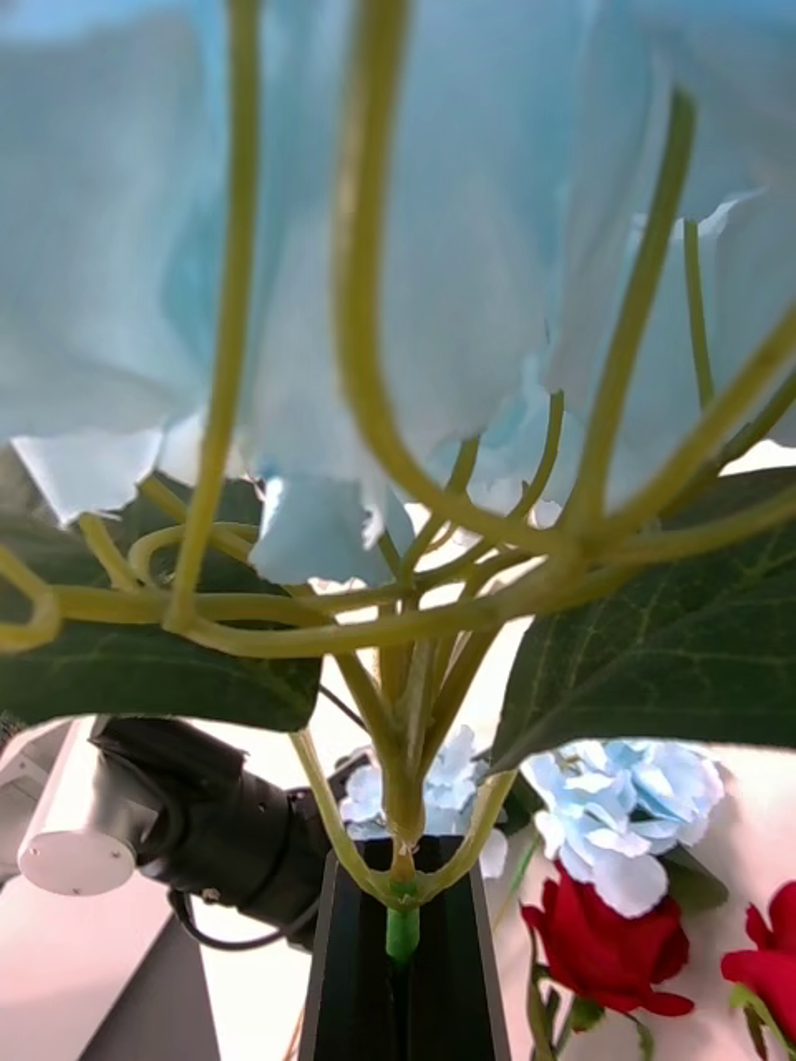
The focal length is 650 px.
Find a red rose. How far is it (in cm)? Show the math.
Location: (584, 945)
Edges: (526, 922), (684, 965)
Span in the image = sqrt((684 - 526)**2 + (965 - 922)**2) = 164 px
True span ~ 8.0 cm
Distance = focal length * true span / span in the image = 650 * 8.0 / 164 = 31.7 cm
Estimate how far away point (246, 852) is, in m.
0.435
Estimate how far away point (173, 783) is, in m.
0.416
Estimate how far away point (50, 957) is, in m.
2.277
